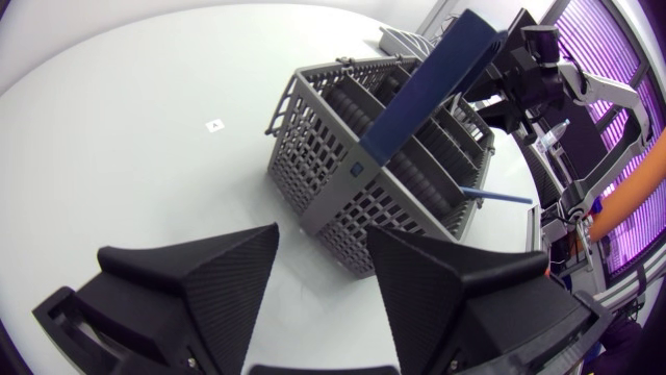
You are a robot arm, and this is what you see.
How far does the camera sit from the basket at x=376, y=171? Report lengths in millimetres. 129
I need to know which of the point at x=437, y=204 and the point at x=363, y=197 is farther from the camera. point at x=437, y=204
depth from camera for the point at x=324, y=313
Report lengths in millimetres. 175
